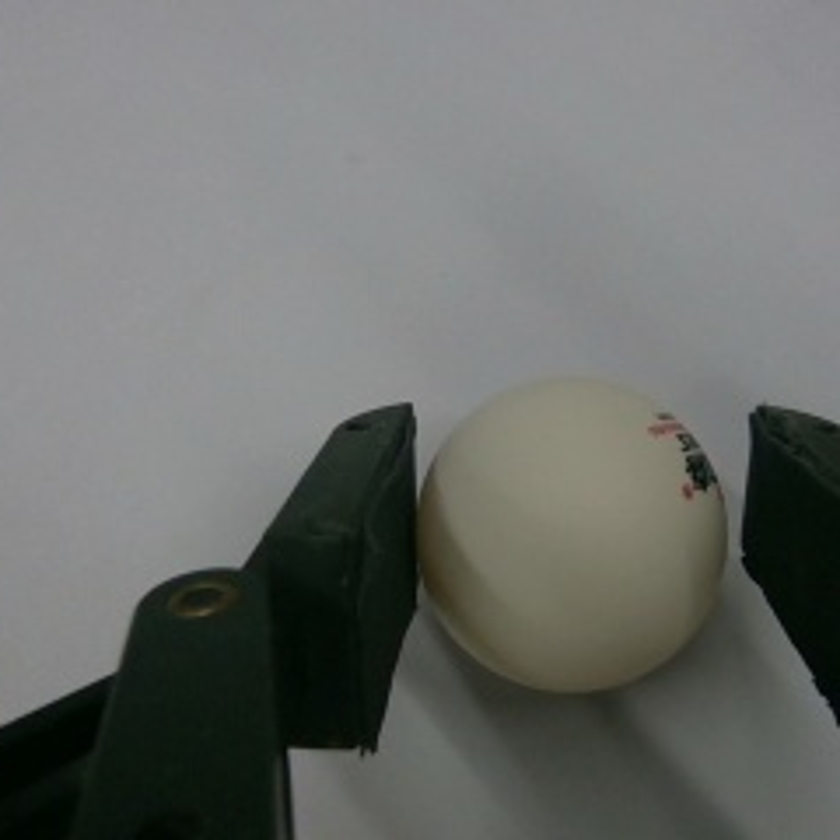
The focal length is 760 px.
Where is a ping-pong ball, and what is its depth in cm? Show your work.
Position in the image: (572, 533)
Endpoints: (572, 379), (572, 691)
Apparent size = 691 - 379 = 312 px
Real size ≈ 3.5 cm
Distance = focal length × real size / apparent size = 760 × 3.5 / 312 = 8.5 cm
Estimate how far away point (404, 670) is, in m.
0.110
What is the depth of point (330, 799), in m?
0.104
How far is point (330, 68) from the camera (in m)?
0.150
